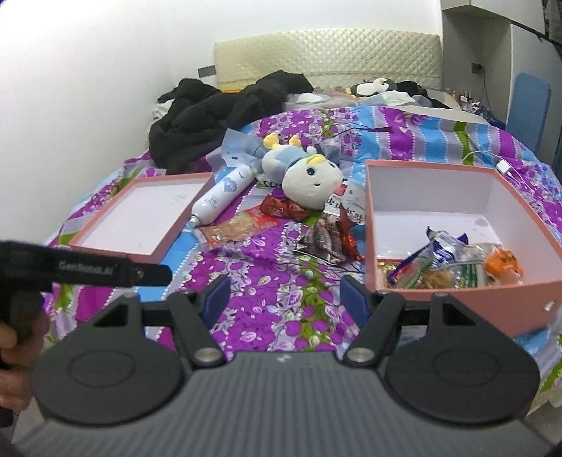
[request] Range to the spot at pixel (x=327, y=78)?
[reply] about 178.6 centimetres
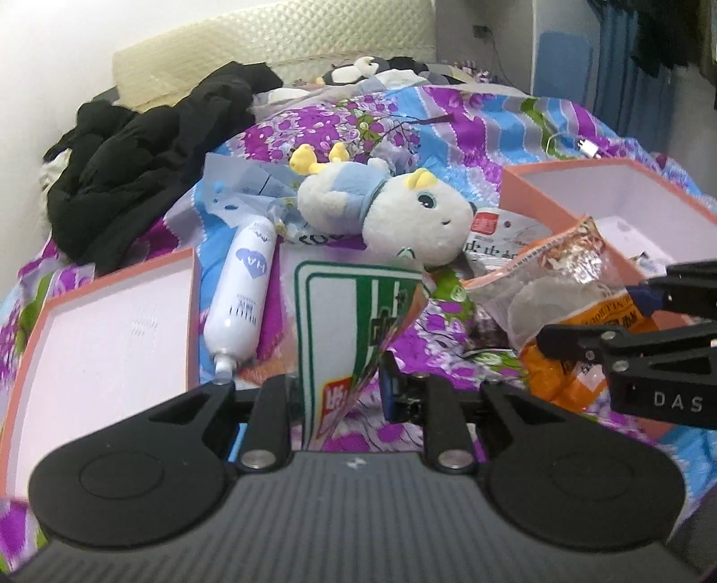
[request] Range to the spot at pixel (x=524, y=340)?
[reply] about 17.4 centimetres
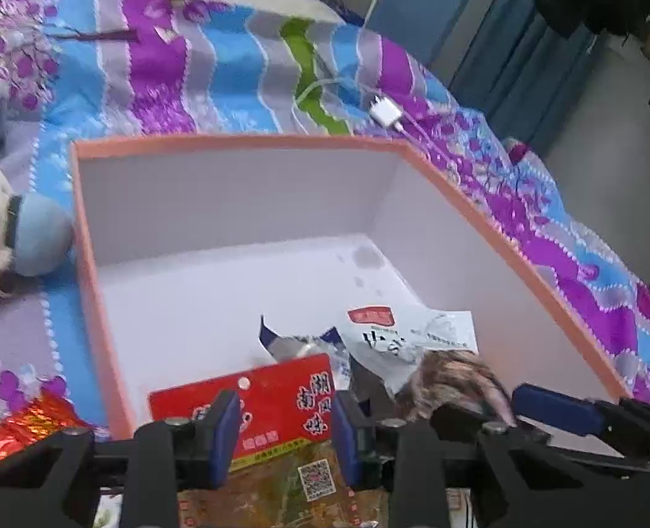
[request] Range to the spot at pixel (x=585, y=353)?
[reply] about 30.3 centimetres
